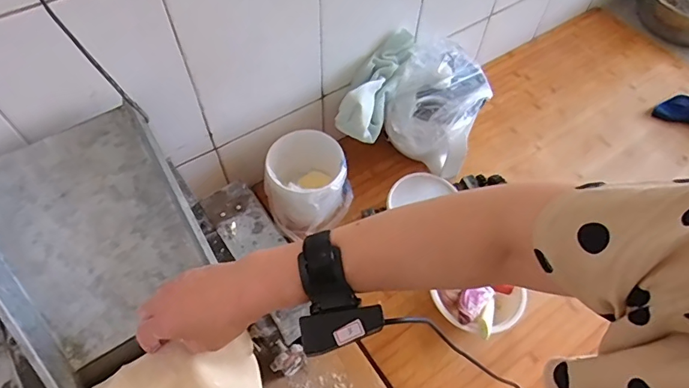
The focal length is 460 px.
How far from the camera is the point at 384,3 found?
722mm

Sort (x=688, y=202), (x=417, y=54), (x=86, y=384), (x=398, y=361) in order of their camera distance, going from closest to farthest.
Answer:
(x=688, y=202)
(x=86, y=384)
(x=398, y=361)
(x=417, y=54)

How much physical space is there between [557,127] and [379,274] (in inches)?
29.82

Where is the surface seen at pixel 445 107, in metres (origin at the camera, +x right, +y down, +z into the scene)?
(0.164, -0.140, 0.745)

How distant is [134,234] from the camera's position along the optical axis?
506 mm

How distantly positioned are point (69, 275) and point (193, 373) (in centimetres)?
17.9

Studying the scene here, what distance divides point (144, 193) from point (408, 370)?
44.1 cm

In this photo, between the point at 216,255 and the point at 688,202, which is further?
the point at 216,255

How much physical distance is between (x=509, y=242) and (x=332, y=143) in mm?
485

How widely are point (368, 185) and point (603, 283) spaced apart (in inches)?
23.97

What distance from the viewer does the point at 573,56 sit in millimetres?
1072

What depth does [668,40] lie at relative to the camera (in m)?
1.186

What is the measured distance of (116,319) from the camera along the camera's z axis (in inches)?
18.95

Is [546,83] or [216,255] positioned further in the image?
[546,83]

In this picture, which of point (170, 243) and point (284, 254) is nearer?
point (284, 254)

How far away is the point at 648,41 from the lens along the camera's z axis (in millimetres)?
1130

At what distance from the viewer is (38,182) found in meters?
0.498

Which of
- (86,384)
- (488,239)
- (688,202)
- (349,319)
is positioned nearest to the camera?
(688,202)

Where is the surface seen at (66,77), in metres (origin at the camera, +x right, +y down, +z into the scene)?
(-0.300, -0.126, 0.493)

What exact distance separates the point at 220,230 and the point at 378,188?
39.3cm

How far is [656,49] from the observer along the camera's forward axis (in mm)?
1115

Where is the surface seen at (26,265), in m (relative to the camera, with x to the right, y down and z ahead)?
(-0.329, 0.074, 0.474)

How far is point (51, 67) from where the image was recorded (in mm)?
480
